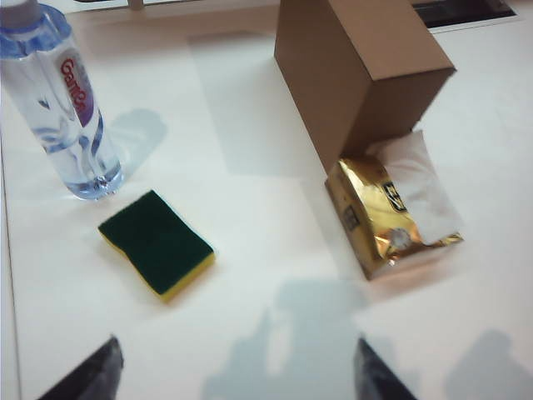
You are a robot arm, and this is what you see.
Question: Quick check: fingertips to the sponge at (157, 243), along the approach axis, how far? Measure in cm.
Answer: 25.6 centimetres

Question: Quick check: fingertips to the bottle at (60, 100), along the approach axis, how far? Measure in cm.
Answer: 23.9 centimetres

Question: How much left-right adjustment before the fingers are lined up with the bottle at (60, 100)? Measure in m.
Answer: left: 0.164 metres

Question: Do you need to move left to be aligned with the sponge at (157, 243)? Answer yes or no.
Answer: yes

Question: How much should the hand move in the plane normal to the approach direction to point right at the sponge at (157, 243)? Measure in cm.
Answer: left: 11.3 centimetres and down: 14.9 centimetres

